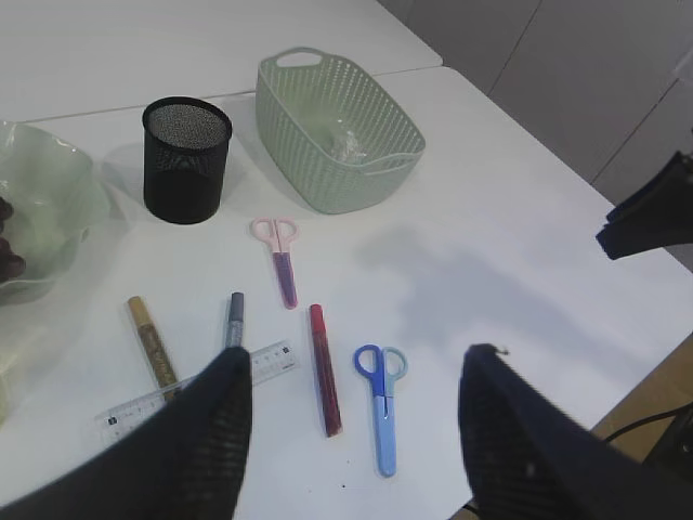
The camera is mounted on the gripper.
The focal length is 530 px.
Q: How much farther forward along the gripper's axis is the blue scissors @ column 380, row 406 than the fingertips? Use mm. Return JSON.
A: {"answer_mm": 293}
Q: You're looking through the wrist camera. How would you move to aim straight at the blue scissors @ column 380, row 406? Use mm. Return JSON. Count right and down as positive.
A: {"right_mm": 25, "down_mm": 236}
